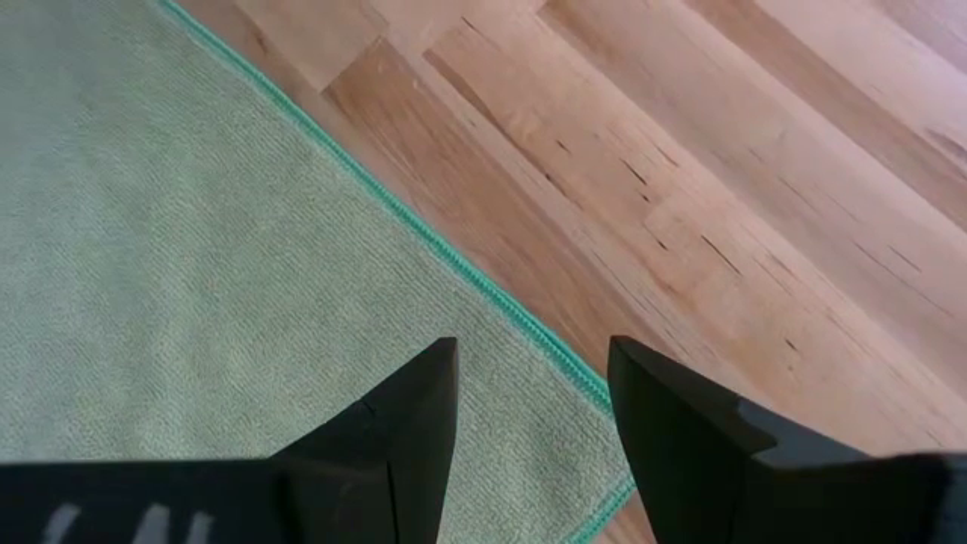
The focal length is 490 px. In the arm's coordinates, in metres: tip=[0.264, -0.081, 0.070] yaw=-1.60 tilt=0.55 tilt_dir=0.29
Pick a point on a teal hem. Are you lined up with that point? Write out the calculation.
Teal hem: at (590, 383)
Where the gripper would land: (561, 358)
Gap right in the picture ≈ 0.010 m
Gap up in the picture ≈ -0.009 m
Picture right, in the arm's axes = (cos(yaw), sin(yaw)) = (cos(-1.60), sin(-1.60)) = (-0.029, -1.000)
Picture up, in the arm's axes = (-sin(yaw), cos(yaw)) = (1.000, -0.029)
Move = gap right × picture right + gap up × picture up = 0.010 × (-0.029, -1.000) + (-0.009) × (1.000, -0.029) = (-0.009, -0.010) m
Goal = tip + move = (0.264, -0.081) + (-0.009, -0.010) = (0.255, -0.091) m
Distance to move = √((-0.009)² + (-0.010)²) = 0.013 m
Lined up (within 0.02 m)? 0.013 < 0.02, so yes
